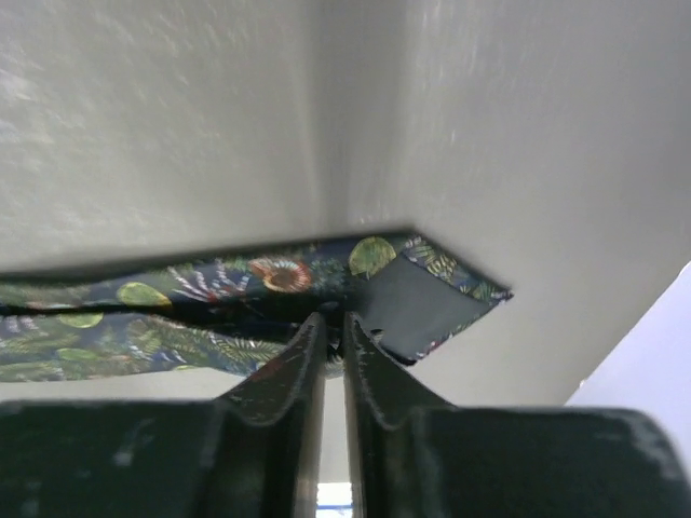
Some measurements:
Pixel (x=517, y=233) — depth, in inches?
About 6.0 inches
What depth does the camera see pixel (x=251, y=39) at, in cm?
About 10.1 centimetres
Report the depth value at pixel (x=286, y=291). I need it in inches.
About 6.2 inches
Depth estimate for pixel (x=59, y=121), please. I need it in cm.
About 11.4 centimetres
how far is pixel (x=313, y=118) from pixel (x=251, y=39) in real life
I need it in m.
About 0.025 metres
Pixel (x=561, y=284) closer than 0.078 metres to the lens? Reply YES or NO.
NO
